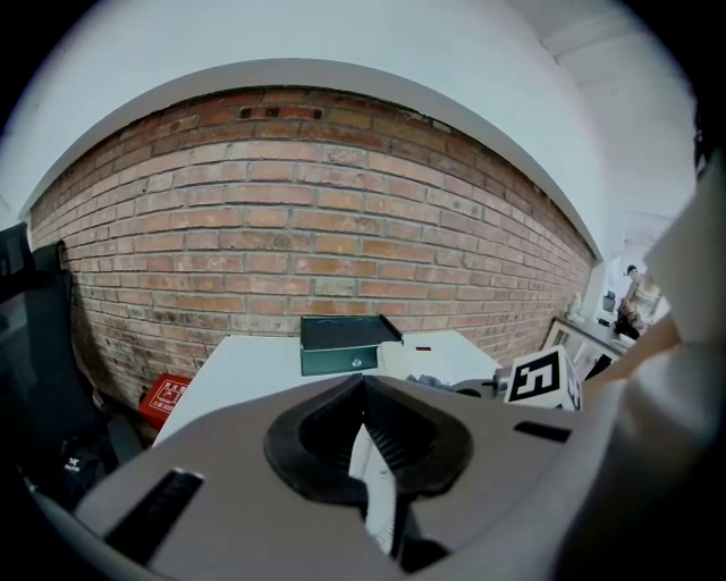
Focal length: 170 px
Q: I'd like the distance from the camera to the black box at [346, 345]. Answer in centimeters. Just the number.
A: 37
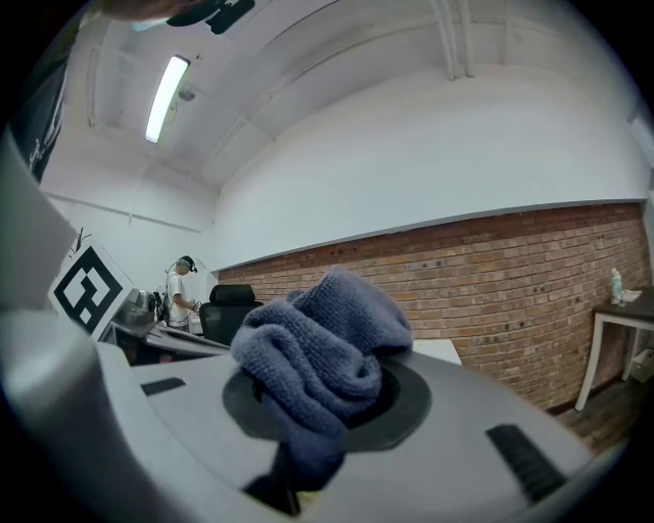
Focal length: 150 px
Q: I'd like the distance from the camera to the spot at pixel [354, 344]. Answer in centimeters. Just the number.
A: 7
